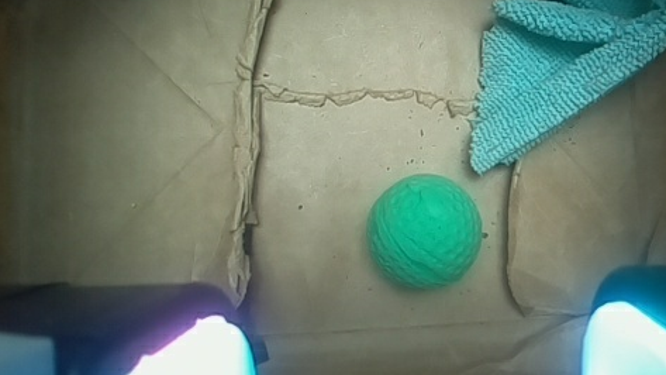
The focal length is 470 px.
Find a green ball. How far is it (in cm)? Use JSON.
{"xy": [423, 231], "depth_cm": 15.6}
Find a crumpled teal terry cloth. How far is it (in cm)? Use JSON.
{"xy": [592, 16], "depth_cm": 16.3}
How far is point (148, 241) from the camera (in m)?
0.177
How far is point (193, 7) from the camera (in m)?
0.184
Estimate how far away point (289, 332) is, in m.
0.180
